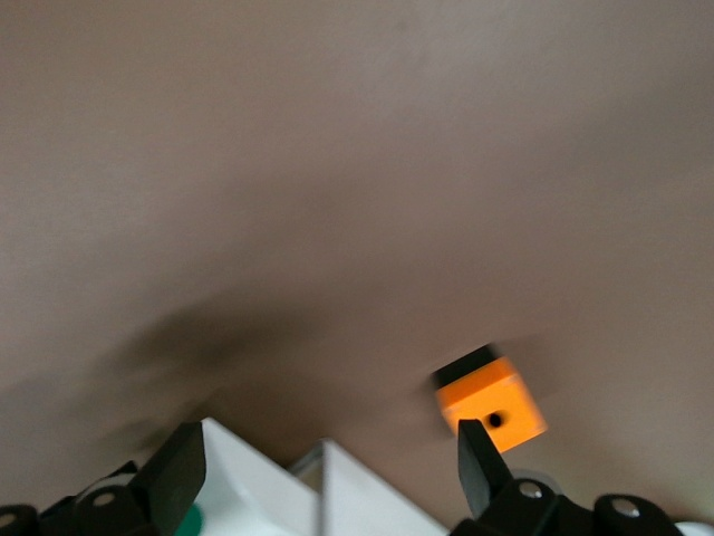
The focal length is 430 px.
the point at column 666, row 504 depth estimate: 54.4 cm
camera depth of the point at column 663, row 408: 49.6 cm
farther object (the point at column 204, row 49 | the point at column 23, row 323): The point at column 23, row 323
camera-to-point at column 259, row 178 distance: 39.5 cm
